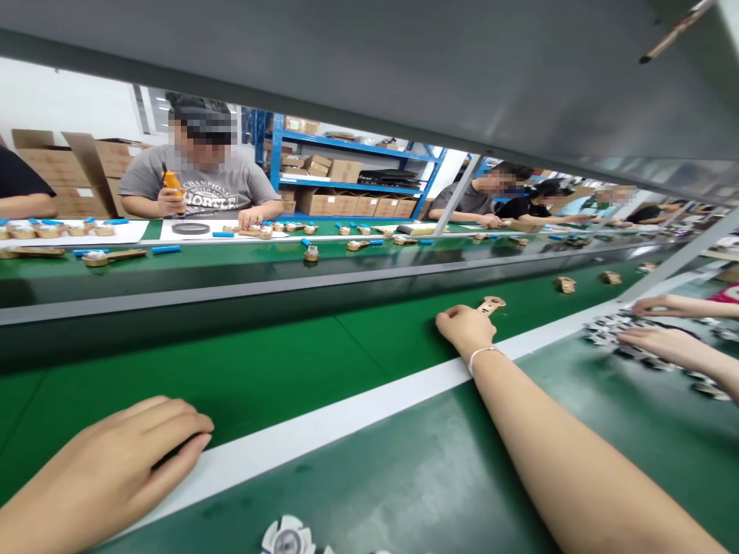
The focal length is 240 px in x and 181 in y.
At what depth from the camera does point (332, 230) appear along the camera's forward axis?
3.363 feet

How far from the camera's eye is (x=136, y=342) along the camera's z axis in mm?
287

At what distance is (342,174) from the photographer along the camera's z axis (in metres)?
2.381

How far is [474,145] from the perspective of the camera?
98.2 cm

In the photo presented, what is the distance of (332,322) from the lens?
451mm

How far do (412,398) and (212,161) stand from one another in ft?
3.705

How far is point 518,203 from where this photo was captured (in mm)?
2488

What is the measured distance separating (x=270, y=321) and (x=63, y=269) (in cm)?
53.7

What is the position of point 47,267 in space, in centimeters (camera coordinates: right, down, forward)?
(-74.0, -2.9, 41.3)

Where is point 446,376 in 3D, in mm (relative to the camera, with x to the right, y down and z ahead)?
(103, 186, 379)

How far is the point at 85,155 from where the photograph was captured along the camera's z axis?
1162 millimetres

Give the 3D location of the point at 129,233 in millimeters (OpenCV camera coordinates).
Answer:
(-711, -171, 586)

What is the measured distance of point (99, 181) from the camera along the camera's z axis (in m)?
1.308

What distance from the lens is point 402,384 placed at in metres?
0.343

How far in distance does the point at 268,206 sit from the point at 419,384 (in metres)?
0.960
